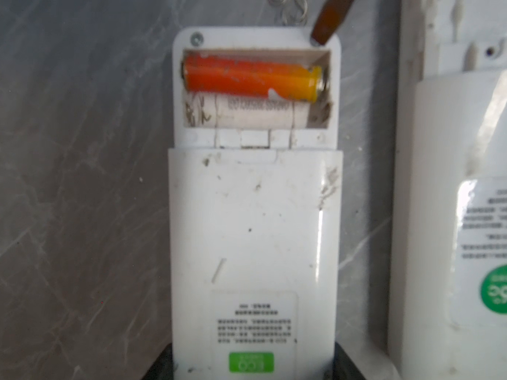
What is the length of the red-orange battery at its widest or tallest, whichever is longer? Tell me briefly.
Answer:
It comes to about 0.044 metres.
From this vantage point, how far off is the red-orange battery? Tell me briefly.
Answer:
Estimated at 0.075 metres.
What depth would a depth sensor at the camera report for the screwdriver? Tell me briefly.
Answer:
0.072 metres or so.
